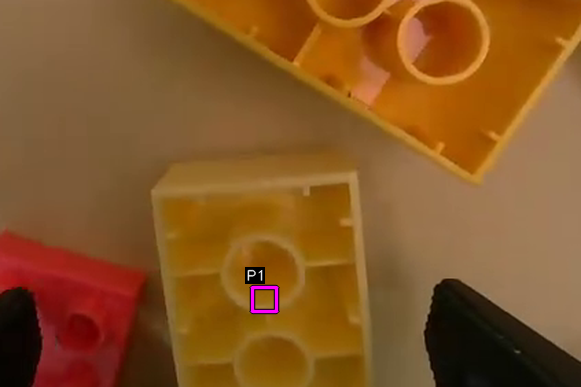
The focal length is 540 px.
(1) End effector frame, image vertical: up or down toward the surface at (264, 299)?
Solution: Up.
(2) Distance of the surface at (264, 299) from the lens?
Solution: 8.2 centimeters.
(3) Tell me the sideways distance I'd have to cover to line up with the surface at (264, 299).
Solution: Right by 0.5 centimeters.
